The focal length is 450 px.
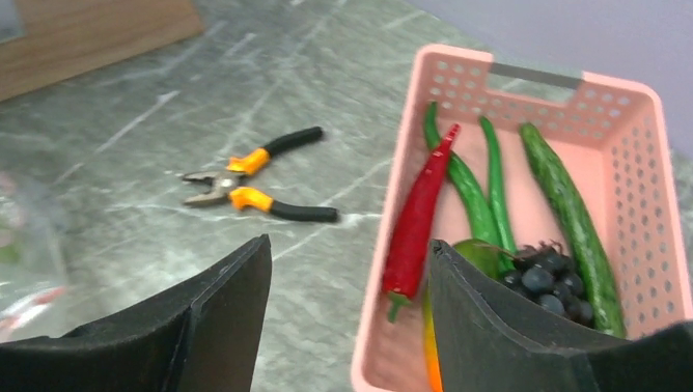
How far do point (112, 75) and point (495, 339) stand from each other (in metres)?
0.510

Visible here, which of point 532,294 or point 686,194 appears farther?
point 686,194

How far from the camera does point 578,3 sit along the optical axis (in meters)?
0.412

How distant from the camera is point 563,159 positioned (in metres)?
0.432

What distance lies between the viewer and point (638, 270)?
339 mm

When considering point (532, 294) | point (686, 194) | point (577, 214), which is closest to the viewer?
point (532, 294)

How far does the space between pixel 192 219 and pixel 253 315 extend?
0.294 metres

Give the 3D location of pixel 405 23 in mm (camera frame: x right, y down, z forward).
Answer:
(69, -204, 526)

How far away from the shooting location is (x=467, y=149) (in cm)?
43.3

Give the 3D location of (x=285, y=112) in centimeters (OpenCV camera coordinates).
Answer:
(-6.1, -8.4, 45.8)

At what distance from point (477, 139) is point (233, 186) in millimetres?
237

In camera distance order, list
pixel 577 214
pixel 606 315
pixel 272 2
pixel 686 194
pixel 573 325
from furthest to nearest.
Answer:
1. pixel 272 2
2. pixel 686 194
3. pixel 577 214
4. pixel 606 315
5. pixel 573 325

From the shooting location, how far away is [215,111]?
1.501 ft

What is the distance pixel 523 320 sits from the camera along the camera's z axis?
0.260ft

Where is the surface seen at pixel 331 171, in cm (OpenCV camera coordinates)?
(-1.4, -2.3, 42.6)

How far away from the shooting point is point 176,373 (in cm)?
7.7

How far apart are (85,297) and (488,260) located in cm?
31.6

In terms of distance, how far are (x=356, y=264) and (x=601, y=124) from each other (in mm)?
263

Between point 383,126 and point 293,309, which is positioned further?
point 383,126

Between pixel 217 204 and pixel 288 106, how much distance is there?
127 millimetres

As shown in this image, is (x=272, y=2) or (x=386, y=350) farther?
(x=272, y=2)

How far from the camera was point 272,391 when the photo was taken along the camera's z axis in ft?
1.093

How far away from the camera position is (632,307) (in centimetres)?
33.7
